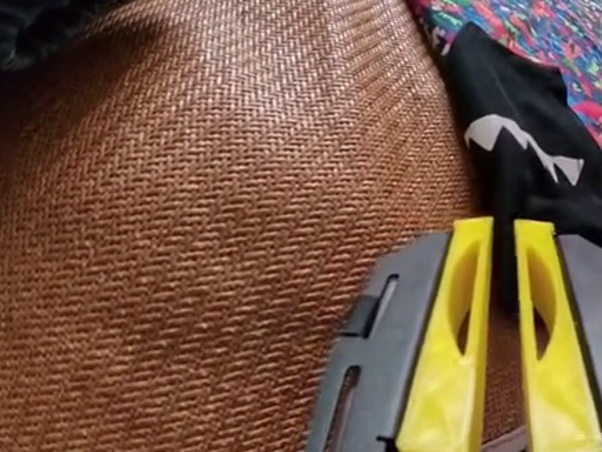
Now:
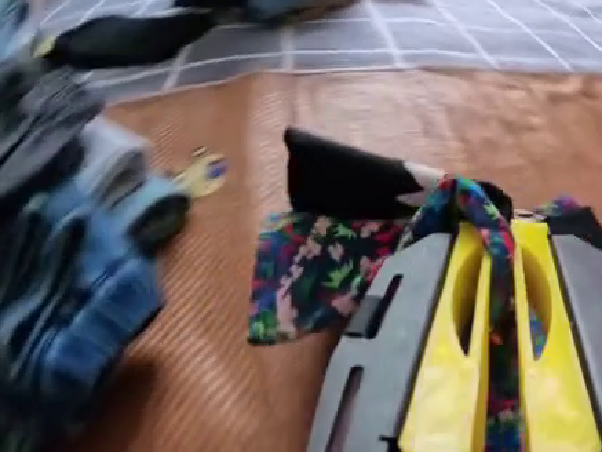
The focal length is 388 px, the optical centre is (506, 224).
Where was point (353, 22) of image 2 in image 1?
out of view
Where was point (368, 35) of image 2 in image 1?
out of view
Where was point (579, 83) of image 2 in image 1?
out of view
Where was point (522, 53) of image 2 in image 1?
out of view
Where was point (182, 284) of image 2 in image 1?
out of view
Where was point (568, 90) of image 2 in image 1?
out of view
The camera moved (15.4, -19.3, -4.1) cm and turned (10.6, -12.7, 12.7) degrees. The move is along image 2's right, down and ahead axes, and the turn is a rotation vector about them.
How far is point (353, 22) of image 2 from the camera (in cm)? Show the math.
Same point in image 1: out of view, so can't triangulate
Estimated depth ≈ 101.2 cm
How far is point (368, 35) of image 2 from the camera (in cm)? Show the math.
Same point in image 1: out of view, so can't triangulate
Estimated depth ≈ 97.5 cm
